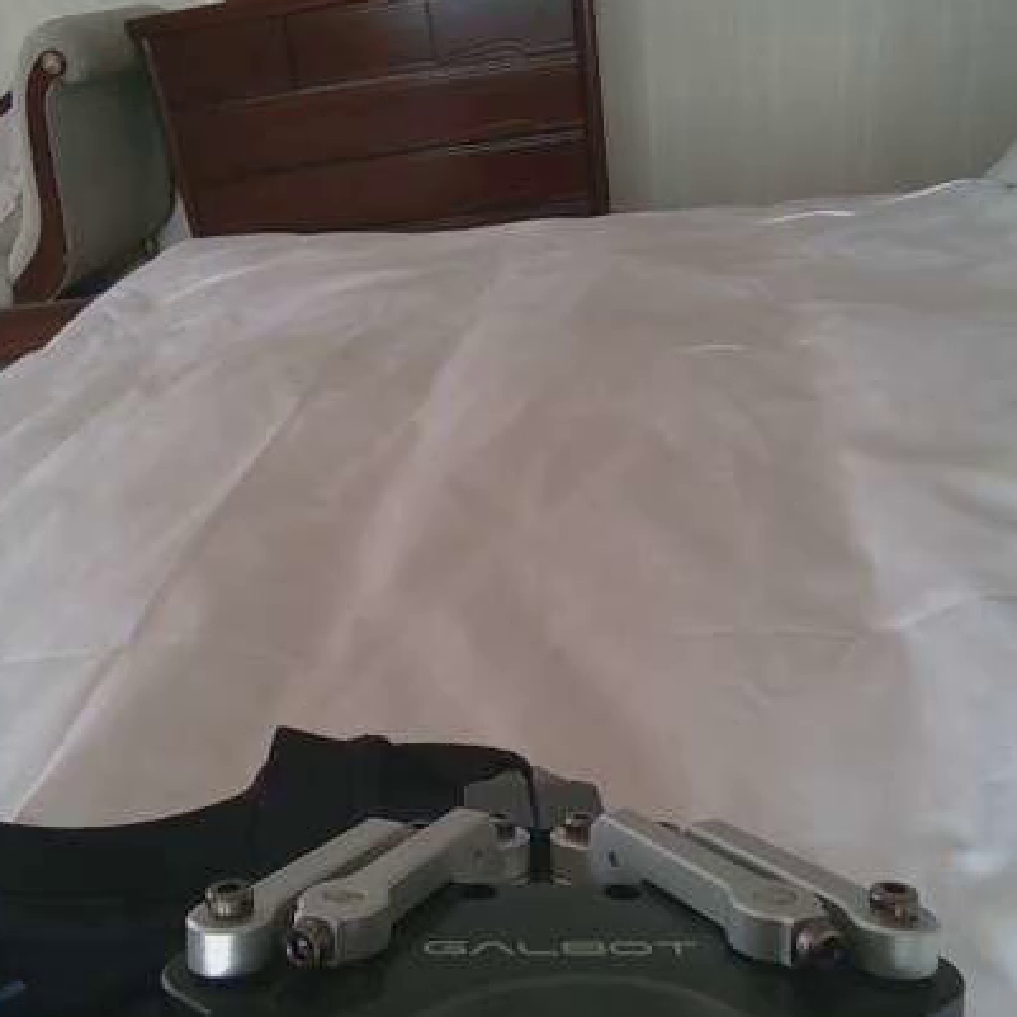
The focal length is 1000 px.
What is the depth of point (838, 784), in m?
0.381
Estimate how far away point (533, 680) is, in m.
0.459
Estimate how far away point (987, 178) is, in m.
1.143
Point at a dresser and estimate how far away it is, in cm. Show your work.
Pixel: (384, 95)
Endpoints: (162, 115), (597, 79)
Size in pixels = √((597 - 162)² + (115 - 79)²) = 436 px
Physical size ≈ 111.8 cm
Depth = focal length × physical size / size in pixels = 1000 × 111.8 / 436 = 256.4 cm
